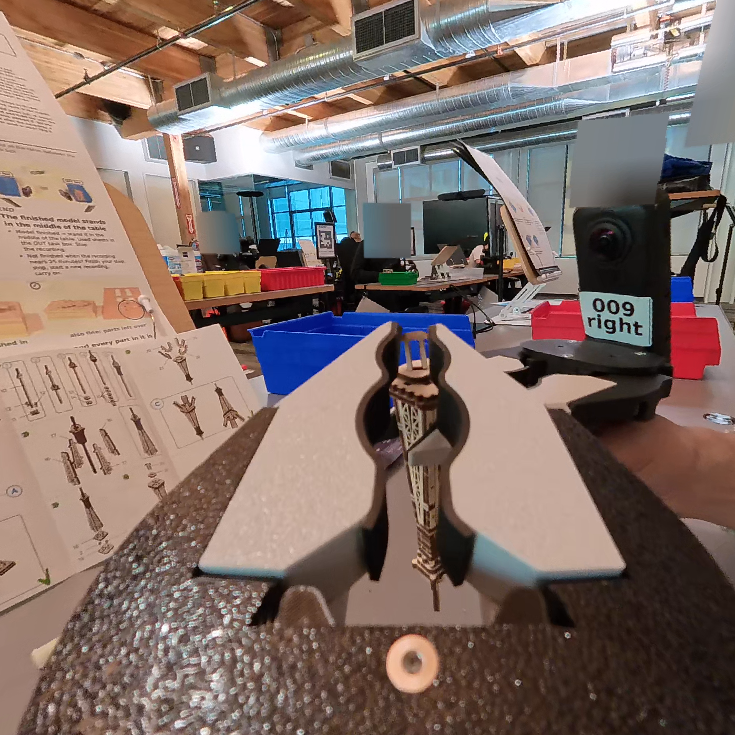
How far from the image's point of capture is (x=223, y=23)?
14.033ft

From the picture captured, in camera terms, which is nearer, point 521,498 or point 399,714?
point 399,714

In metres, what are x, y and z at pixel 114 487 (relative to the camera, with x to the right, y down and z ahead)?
(-0.185, 0.091, 0.340)

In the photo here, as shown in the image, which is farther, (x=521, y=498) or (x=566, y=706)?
(x=521, y=498)

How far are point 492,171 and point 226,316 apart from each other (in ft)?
4.463

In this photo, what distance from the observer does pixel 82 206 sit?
1.466 ft

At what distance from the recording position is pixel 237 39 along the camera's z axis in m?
4.356

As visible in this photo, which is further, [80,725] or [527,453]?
[527,453]

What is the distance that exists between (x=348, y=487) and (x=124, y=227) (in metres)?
0.488

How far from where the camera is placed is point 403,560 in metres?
0.290

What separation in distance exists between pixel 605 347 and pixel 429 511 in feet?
0.469

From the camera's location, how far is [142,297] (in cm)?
44.9

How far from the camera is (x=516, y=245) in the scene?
43.65 inches

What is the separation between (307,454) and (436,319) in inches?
25.56

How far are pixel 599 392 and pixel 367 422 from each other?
0.393 ft

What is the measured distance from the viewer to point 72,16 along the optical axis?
450.6cm

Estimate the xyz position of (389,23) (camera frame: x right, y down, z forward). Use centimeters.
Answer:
(20.3, -268.4, 336.8)

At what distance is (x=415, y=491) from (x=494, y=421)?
0.088 metres

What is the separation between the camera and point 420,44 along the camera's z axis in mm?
3385

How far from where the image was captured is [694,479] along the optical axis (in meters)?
0.210

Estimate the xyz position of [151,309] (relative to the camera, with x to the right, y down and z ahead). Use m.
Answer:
(-0.205, -0.055, 0.443)
